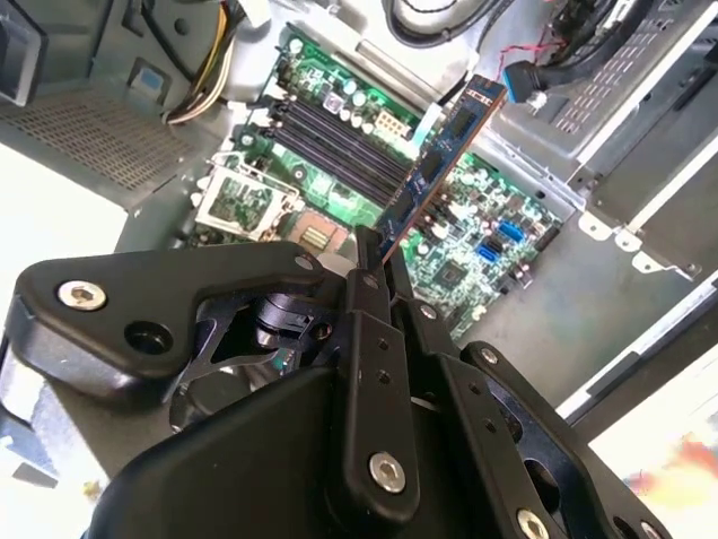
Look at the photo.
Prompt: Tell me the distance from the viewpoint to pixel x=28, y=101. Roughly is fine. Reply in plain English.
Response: Pixel x=28, y=101 lies at roughly 0.18 metres from the camera.

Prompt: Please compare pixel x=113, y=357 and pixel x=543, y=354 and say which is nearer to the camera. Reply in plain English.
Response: Of pixel x=543, y=354 and pixel x=113, y=357, the one nearer the lens is pixel x=113, y=357.

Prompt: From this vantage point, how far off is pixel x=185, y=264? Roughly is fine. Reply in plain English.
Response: The estimated depth of pixel x=185, y=264 from the camera is 0.09 metres.

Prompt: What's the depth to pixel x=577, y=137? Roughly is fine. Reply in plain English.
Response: The depth of pixel x=577, y=137 is 0.21 metres.

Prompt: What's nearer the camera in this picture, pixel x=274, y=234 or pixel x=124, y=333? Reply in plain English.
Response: Comparing pixel x=274, y=234 and pixel x=124, y=333, the smaller distance from the camera belongs to pixel x=124, y=333.

